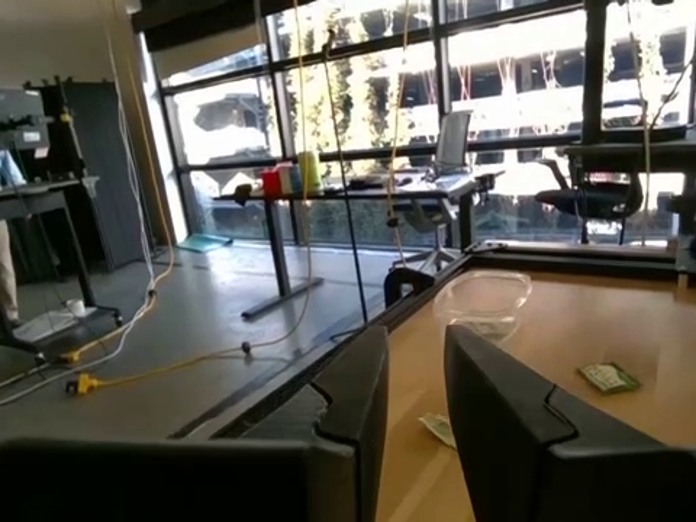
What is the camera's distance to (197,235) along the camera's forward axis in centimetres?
466.0

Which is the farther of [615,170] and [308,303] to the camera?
[308,303]

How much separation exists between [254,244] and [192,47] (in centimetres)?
179.1

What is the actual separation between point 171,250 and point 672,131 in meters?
4.131

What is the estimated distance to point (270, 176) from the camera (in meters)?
2.452

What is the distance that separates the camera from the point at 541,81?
2.798 metres

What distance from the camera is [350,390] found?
71 millimetres

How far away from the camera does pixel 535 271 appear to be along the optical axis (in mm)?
745

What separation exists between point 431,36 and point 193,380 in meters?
2.536

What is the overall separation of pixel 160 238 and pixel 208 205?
1.791 ft

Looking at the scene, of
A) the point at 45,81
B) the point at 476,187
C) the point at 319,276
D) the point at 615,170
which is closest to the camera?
the point at 615,170

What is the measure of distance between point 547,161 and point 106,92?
3.328 m

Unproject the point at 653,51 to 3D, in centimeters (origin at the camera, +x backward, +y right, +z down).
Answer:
(-242.9, 161.9, -111.2)

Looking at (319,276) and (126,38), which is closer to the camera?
(319,276)

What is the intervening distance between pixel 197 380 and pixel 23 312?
5.560 feet

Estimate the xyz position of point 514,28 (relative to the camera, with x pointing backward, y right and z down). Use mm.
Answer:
(-2802, 1004, -1407)

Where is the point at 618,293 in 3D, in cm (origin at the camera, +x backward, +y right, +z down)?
(-62.5, 36.8, 4.5)

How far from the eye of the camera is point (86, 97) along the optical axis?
11.883 feet

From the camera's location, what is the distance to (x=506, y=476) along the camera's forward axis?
0.067 m

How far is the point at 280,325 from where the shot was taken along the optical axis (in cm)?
268.9

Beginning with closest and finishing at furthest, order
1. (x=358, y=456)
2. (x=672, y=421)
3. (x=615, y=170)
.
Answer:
(x=358, y=456), (x=672, y=421), (x=615, y=170)

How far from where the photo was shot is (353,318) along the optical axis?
8.780 feet
